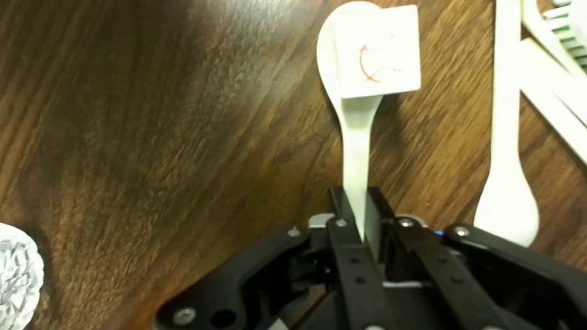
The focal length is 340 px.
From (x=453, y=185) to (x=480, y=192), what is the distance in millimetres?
16

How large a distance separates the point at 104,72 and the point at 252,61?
0.076 meters

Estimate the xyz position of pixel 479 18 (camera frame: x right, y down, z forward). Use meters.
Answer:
(0.093, -0.076, 0.172)

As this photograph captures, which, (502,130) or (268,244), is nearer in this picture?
(268,244)

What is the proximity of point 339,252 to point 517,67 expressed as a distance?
0.145 m

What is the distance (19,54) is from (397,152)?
0.658ft

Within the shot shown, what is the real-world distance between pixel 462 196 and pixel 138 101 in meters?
0.182

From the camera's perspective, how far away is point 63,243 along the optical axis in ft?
0.614

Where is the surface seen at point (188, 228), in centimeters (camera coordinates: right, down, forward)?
(-6.0, 3.4, 18.7)

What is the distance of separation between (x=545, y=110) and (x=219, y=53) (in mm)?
172

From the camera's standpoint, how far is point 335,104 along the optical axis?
17.2 cm

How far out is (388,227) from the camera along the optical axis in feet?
0.427

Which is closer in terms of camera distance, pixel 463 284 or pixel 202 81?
pixel 463 284

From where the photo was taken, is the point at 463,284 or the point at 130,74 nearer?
the point at 463,284

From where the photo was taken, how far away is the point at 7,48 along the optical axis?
6.63 inches

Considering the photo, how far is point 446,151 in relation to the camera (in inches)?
7.22

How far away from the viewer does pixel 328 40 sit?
0.552ft

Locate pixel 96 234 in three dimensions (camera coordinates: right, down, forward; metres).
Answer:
(-0.111, 0.037, 0.187)

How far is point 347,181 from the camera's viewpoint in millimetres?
180

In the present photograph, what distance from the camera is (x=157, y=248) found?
7.44 inches

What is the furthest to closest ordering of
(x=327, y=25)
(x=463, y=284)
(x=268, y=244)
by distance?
(x=327, y=25), (x=268, y=244), (x=463, y=284)

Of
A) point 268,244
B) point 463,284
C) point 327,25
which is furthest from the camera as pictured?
point 327,25

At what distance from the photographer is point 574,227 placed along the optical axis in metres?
0.192
